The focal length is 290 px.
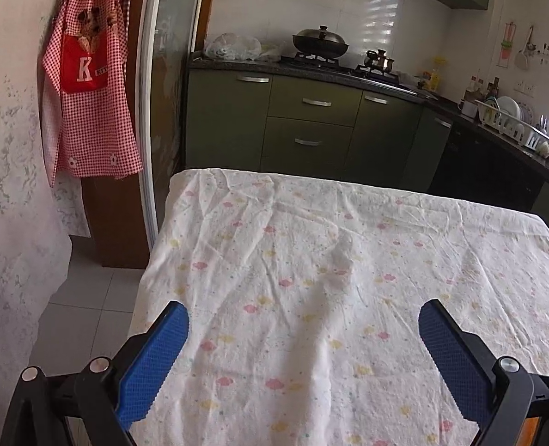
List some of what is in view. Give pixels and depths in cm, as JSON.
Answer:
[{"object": "red checked apron", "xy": [86, 89], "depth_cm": 59.5}]

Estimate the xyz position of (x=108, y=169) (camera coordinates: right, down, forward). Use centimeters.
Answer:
(-49.5, -15.7, 73.1)

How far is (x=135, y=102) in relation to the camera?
66.6 centimetres

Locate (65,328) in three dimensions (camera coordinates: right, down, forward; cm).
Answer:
(-79.5, 38.3, 79.9)

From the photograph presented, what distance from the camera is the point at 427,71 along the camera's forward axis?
1.708 m

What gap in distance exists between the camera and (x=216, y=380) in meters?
0.148

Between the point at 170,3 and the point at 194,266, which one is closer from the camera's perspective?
the point at 194,266

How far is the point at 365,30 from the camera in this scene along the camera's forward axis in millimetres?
1548

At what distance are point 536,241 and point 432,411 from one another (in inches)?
15.78

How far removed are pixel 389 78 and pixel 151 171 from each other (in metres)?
1.429

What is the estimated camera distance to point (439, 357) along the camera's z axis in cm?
8.1

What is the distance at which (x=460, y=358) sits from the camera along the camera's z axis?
6.7 cm

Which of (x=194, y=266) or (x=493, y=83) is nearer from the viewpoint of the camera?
(x=194, y=266)

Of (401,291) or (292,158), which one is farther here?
(292,158)

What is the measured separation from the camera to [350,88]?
1304mm

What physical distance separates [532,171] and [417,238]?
3.019ft

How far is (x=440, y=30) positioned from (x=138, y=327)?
2466 mm

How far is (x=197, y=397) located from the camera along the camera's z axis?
5.38 inches
